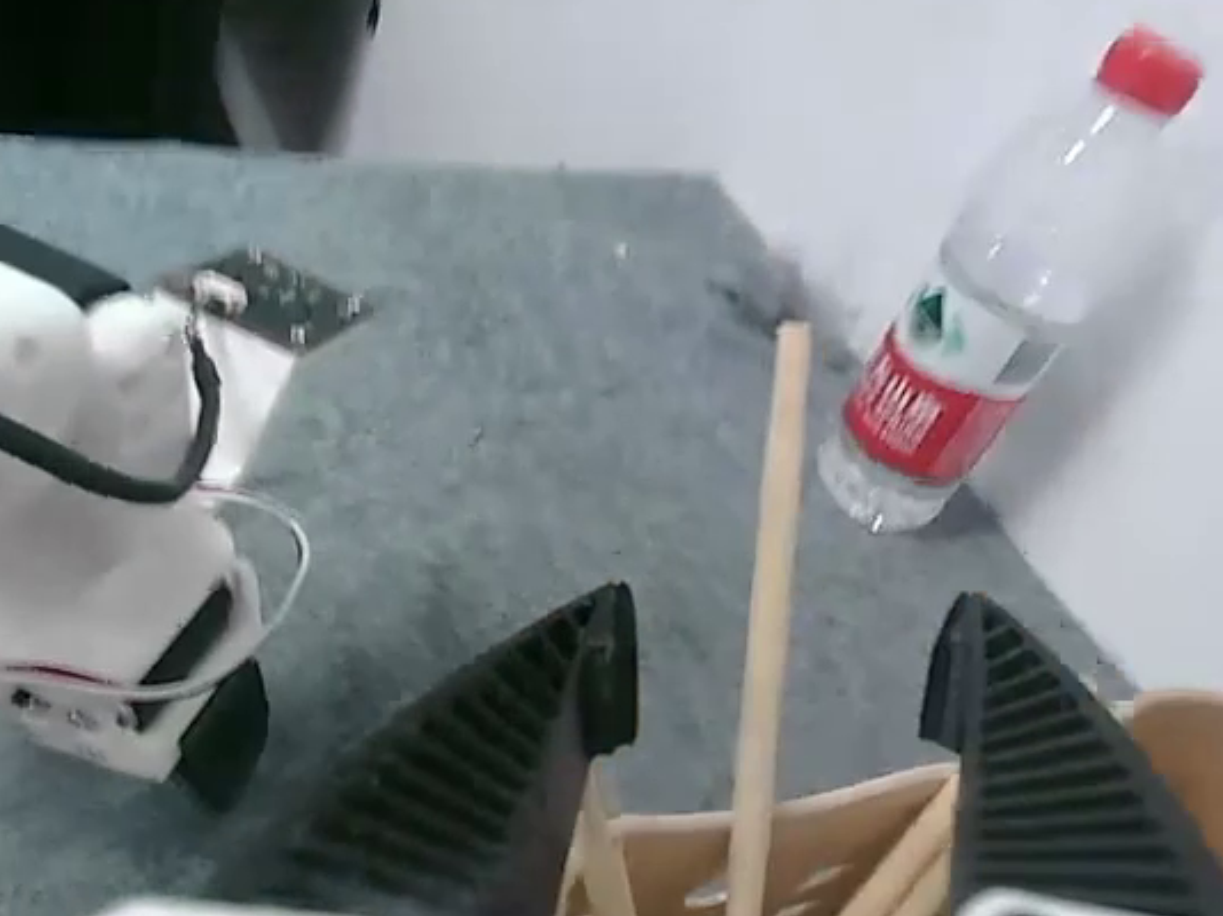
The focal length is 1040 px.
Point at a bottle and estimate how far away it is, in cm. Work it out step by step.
Location: (1038, 246)
Edge pixels: (839, 504), (1180, 53)
Span in the image = sqrt((1180 - 839)**2 + (504 - 53)**2) = 565 px
Physical span ~ 21.3 cm
Distance from the camera = focal length * physical span / span in the image = 1040 * 21.3 / 565 = 39.2 cm
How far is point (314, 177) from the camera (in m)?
0.49
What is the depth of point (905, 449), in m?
0.41
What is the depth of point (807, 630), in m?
0.40
